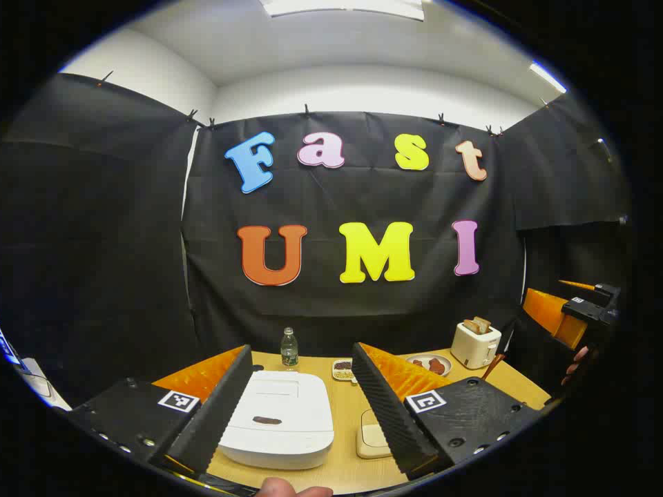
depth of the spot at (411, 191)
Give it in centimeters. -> ~93.9 centimeters
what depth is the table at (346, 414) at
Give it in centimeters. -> ~41.4 centimeters
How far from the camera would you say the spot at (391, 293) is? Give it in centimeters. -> ~91.1 centimeters
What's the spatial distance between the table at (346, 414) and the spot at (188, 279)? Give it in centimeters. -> ~89.4 centimeters
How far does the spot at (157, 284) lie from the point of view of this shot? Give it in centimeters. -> ~67.6 centimeters
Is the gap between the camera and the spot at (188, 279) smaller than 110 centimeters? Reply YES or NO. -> YES
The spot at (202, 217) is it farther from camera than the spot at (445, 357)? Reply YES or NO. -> YES
